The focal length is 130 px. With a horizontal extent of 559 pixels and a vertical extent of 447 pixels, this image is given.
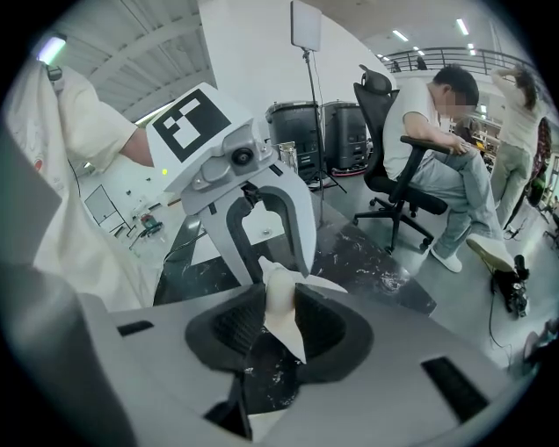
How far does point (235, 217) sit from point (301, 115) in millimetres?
1590

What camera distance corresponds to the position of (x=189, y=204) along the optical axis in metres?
0.125

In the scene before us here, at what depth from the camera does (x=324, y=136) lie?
169.9 centimetres

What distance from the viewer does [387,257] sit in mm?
210

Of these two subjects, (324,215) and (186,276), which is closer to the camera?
(186,276)

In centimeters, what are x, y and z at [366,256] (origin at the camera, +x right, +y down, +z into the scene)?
(16.8, 6.5, 22.5)

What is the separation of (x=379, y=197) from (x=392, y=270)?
143.1 cm

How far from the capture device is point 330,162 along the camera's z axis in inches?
73.28

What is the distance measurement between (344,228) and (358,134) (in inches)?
79.69

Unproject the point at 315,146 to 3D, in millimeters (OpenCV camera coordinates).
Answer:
(428, -903, 1389)

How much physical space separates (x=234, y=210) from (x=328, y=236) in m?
0.224

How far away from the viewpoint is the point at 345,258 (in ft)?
0.769

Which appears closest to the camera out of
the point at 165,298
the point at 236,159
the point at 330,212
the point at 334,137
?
the point at 236,159

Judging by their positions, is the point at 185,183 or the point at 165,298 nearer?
the point at 185,183

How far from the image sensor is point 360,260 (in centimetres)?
22.3

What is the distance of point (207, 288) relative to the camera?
0.236 meters

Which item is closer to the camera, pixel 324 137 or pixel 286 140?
pixel 286 140

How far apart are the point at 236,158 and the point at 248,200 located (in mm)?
45

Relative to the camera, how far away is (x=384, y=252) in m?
0.220

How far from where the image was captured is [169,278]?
263 millimetres

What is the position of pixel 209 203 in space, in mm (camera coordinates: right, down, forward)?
(-71, -20, 125)

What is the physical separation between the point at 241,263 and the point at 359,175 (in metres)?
2.210

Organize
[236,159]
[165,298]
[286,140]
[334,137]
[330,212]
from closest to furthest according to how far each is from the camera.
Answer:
[236,159] < [165,298] < [330,212] < [286,140] < [334,137]
